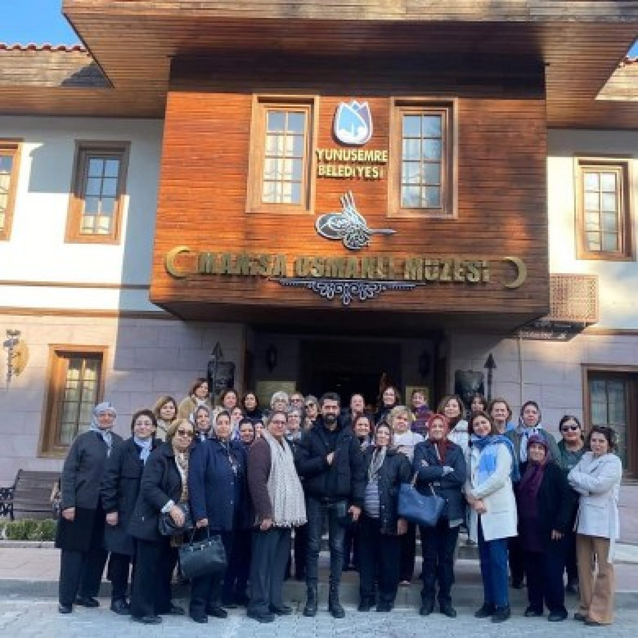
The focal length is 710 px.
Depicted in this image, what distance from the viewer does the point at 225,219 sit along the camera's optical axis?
10.2m

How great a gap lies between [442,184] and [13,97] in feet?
24.1

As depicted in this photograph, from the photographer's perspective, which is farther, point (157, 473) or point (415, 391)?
point (415, 391)

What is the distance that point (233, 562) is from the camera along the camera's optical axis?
6.49 metres

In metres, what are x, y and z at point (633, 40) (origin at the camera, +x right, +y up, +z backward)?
(4.24, 3.75, -9.49)

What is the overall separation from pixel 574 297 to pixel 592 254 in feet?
3.37

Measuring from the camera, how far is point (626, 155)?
12.0m

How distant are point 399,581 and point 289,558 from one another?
1183 millimetres

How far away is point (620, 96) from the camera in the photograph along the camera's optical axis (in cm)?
1101

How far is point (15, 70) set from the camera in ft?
37.9

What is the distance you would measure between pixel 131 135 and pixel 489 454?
8878 mm

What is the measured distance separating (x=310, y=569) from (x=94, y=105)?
9.04 meters

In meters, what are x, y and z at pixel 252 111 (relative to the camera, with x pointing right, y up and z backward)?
(-0.99, 3.08, -10.48)

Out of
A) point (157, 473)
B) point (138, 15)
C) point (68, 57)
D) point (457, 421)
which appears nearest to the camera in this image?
point (157, 473)

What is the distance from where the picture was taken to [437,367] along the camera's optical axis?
12484 mm

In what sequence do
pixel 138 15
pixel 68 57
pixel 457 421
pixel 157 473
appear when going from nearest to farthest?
pixel 157 473
pixel 457 421
pixel 138 15
pixel 68 57

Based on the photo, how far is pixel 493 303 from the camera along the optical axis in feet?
32.1

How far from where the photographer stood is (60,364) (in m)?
12.1

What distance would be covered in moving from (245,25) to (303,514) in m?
6.83

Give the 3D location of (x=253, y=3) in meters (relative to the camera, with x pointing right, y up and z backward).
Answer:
(-0.89, 4.29, -9.58)

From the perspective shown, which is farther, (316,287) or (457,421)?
(316,287)

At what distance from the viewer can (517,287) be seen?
980 cm

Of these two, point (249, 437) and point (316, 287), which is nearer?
point (249, 437)
